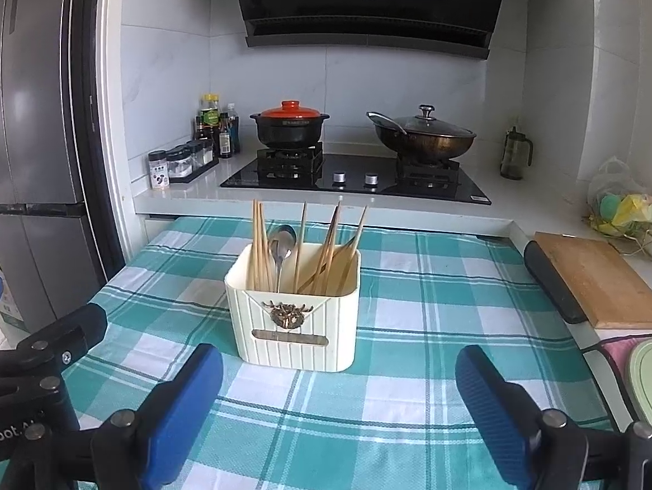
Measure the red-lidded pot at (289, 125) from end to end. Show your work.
Physical size ≈ 20.2 cm
Edge pixels: (256, 125), (322, 125)
Size in pixels = 322 - 256 = 66 px
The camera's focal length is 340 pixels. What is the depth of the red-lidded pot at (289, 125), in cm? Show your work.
Distance = focal length · physical size / size in pixels = 340 · 20.2 / 66 = 104.1 cm
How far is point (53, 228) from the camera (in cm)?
87.1
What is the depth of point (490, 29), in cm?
91.1
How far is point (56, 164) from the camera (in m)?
0.763
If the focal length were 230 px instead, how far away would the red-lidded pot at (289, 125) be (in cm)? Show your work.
Distance = focal length · physical size / size in pixels = 230 · 20.2 / 66 = 70.4 cm
